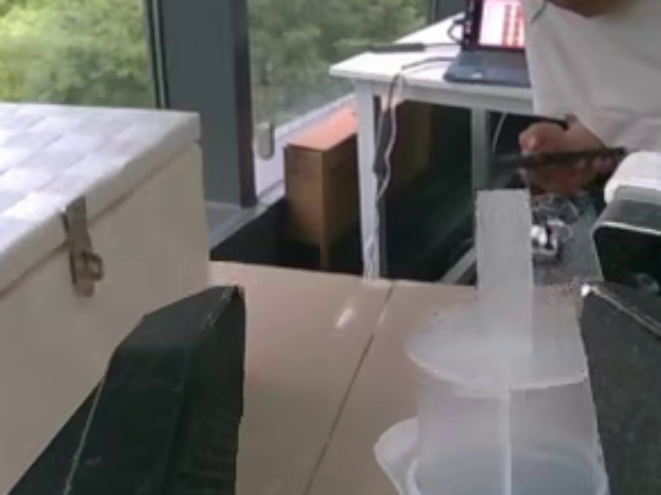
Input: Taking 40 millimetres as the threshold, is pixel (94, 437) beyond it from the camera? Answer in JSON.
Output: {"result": true}
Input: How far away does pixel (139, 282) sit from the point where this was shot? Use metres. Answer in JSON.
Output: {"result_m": 0.513}
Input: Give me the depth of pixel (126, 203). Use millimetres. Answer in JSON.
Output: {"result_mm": 487}
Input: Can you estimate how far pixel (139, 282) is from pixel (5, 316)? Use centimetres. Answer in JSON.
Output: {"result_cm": 12.5}
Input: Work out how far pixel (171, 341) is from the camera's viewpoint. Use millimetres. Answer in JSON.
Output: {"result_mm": 80}
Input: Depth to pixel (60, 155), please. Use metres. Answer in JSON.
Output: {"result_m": 0.491}
